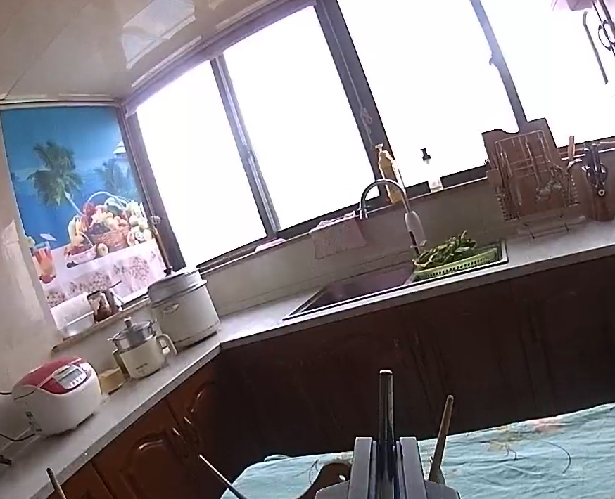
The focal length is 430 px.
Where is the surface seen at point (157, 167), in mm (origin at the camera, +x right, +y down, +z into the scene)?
(-910, -519, 2491)

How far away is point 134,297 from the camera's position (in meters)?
2.152

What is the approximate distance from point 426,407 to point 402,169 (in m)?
1.038

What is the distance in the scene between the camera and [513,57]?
1.670 metres

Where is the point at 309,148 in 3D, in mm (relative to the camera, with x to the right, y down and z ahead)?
(2, -506, 2133)

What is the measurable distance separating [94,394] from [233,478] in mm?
587

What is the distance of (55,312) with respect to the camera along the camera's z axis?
162.2 centimetres

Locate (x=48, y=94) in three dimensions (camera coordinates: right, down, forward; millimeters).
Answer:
(-1408, -896, 1931)

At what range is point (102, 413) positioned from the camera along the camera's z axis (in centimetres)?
124.5

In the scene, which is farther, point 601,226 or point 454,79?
point 454,79

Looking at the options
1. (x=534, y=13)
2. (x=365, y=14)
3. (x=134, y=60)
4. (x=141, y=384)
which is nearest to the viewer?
(x=141, y=384)

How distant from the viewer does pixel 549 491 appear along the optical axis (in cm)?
36.5

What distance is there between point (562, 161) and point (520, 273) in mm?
556

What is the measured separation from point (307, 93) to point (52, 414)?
176.6 centimetres

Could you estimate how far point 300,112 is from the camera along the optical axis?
2.115 m

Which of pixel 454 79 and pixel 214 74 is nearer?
pixel 454 79

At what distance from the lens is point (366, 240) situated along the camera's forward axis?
186.6 centimetres

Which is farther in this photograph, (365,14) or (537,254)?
(365,14)

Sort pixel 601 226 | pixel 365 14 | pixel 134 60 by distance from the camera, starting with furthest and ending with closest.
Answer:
1. pixel 134 60
2. pixel 365 14
3. pixel 601 226

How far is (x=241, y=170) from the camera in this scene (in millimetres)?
2285

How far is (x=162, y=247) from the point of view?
2.463 m

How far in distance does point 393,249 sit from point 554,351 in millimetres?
840

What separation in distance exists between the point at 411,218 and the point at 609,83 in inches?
39.48
